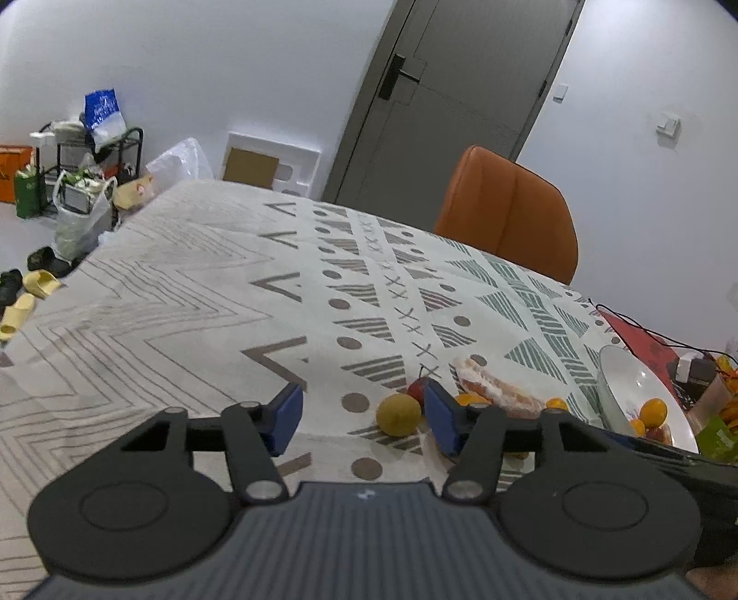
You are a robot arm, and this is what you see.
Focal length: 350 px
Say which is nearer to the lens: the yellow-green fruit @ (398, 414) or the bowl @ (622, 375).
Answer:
yellow-green fruit
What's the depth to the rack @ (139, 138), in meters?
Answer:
1.20
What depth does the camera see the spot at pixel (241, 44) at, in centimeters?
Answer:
107
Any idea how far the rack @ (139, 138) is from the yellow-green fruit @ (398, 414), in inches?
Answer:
67
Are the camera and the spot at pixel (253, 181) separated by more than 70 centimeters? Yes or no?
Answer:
yes
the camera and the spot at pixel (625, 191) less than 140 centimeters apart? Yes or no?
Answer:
yes
